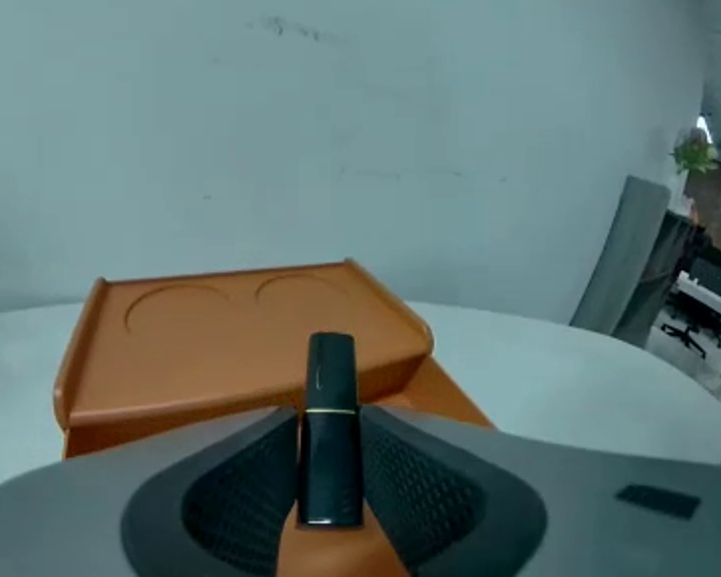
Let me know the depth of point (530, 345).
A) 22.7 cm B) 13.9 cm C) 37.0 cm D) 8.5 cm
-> C) 37.0 cm
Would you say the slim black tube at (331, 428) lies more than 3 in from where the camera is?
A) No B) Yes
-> B) Yes
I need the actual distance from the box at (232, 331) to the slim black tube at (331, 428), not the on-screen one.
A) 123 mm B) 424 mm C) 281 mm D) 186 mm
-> A) 123 mm
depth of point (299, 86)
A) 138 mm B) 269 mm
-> B) 269 mm
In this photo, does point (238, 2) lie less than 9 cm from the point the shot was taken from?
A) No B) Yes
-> A) No
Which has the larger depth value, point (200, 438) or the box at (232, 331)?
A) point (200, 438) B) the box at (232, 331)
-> B) the box at (232, 331)
